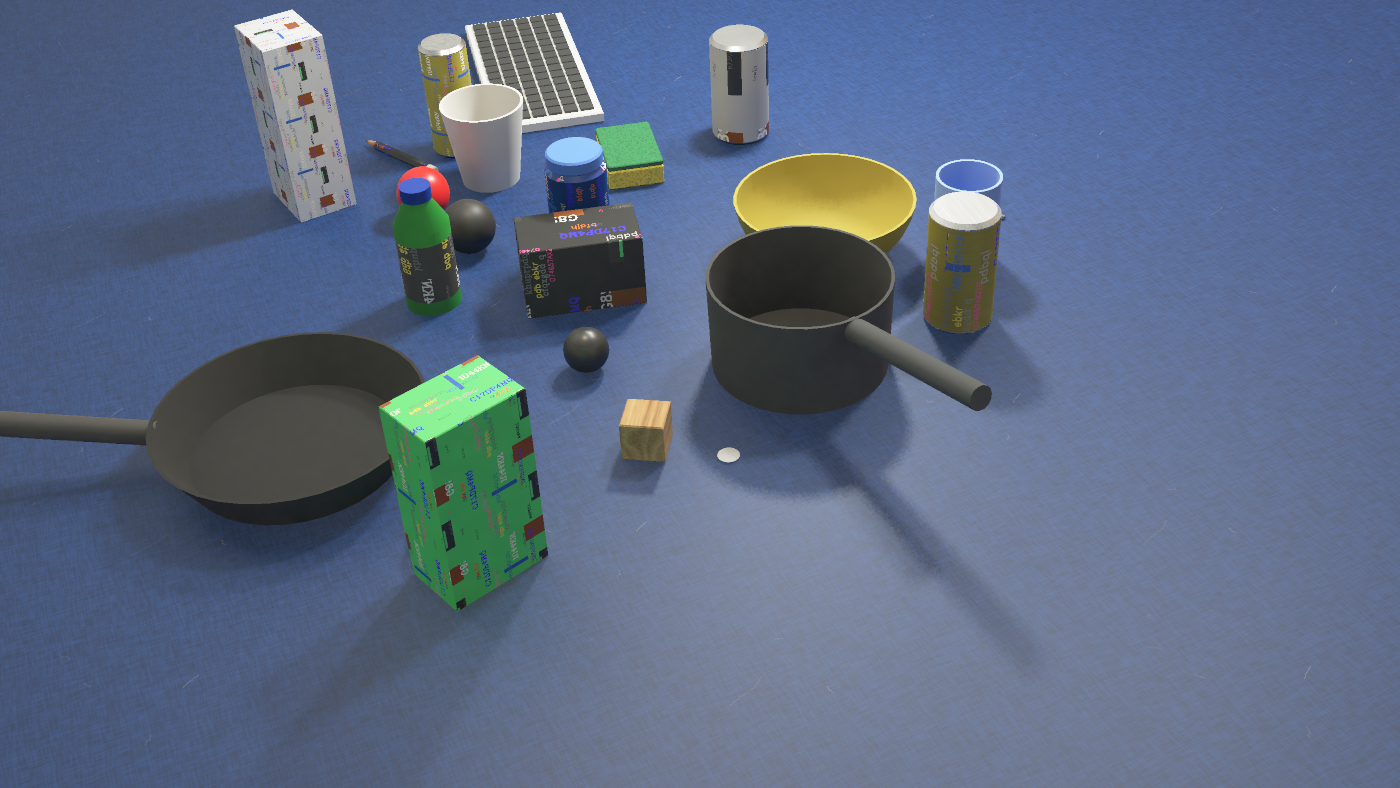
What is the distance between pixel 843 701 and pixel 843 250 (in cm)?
49.2

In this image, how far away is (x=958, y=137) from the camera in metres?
1.773

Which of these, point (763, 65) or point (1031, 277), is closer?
point (1031, 277)

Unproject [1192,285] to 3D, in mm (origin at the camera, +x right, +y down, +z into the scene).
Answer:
(484, -107, 1517)

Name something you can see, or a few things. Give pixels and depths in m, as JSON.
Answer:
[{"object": "coin", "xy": [728, 455], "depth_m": 1.336}, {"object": "keyboard", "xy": [536, 69], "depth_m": 1.919}]

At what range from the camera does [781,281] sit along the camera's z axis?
1486 millimetres

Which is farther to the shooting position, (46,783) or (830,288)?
(830,288)

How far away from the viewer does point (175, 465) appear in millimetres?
1327

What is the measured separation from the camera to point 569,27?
80.91 inches

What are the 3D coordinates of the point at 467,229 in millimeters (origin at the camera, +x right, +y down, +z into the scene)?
(-238, -168, 1578)

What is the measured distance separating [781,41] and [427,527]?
104.4 cm

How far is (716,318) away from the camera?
4.502 ft

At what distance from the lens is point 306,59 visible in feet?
5.210

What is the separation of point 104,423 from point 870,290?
693 millimetres

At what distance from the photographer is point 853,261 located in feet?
4.759

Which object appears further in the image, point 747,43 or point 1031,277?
point 747,43

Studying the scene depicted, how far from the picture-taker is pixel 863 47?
197.1 centimetres

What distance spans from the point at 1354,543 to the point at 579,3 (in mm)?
1301
